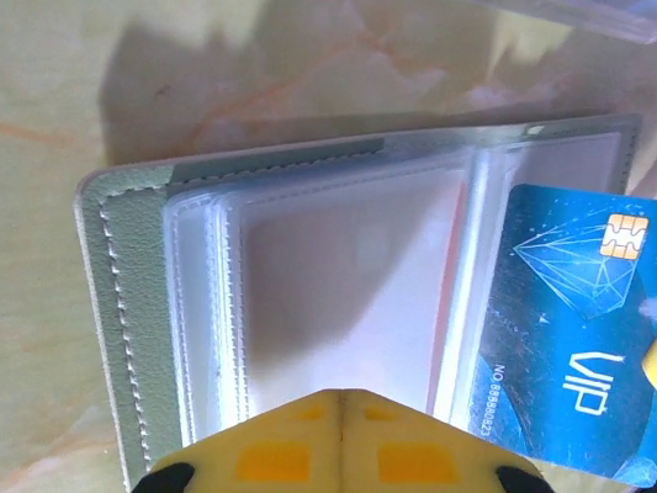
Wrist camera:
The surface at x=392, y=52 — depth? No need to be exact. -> about 96 millimetres
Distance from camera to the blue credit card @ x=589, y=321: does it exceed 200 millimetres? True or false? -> false
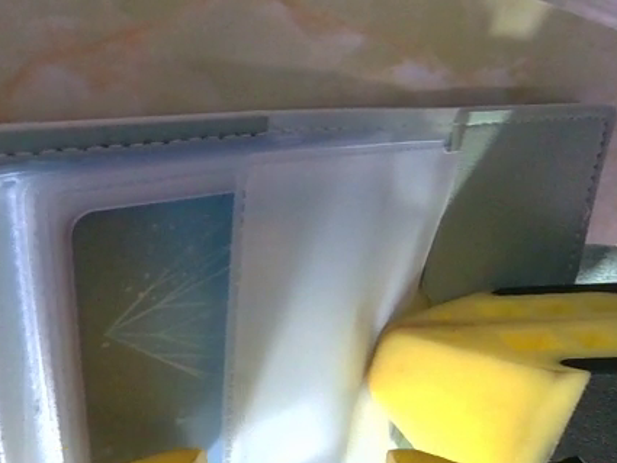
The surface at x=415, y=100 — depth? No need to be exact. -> about 114 millimetres
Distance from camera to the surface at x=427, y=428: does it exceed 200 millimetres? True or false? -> false
